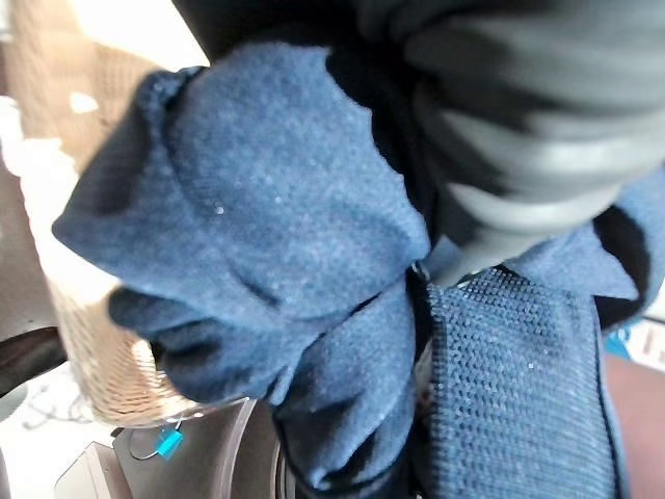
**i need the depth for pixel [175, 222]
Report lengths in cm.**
6.2 centimetres or so.

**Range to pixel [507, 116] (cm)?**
The camera is 5.4 centimetres from pixel [507, 116].

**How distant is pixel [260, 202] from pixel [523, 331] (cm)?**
About 7.3 centimetres apart.

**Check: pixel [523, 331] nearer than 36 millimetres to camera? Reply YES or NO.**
NO.

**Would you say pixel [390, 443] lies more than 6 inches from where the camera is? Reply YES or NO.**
NO.

